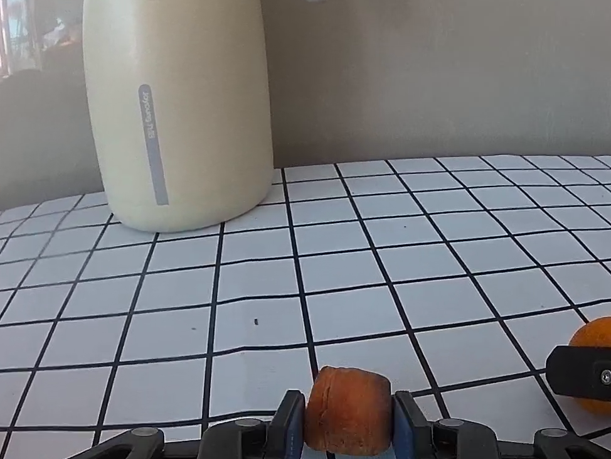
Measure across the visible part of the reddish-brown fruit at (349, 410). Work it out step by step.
True size ≈ 2.7 cm
Edge pixels: (345, 454), (353, 368)
Apparent size = √((353 - 345)² + (454 - 368)²) = 86 px
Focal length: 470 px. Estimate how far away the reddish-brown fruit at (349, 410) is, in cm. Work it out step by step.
Distance = focal length × true size / apparent size = 470 × 2.7 / 86 = 14.8 cm
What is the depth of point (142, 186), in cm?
28.0
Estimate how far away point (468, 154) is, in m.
0.456
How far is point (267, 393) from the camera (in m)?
0.189
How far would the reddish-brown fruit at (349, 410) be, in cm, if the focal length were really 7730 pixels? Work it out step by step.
Distance = focal length × true size / apparent size = 7730 × 2.7 / 86 = 242.7 cm
